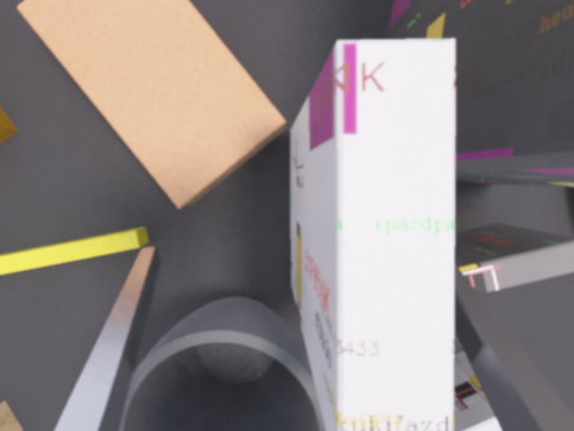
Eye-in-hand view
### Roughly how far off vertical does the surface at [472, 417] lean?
0 deg

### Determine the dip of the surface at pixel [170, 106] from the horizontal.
0 deg

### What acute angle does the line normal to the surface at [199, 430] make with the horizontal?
11 deg

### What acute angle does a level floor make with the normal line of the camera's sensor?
83 deg

